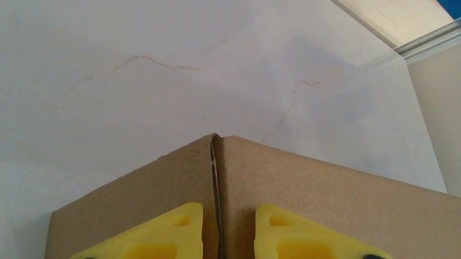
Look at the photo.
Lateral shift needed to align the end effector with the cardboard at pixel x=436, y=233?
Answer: For the cardboard at pixel x=436, y=233: 11.2 cm right.
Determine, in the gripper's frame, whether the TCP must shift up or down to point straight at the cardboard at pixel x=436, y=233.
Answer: The gripper should go down.
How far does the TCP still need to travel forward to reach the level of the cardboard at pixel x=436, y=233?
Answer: 5.8 cm ahead.
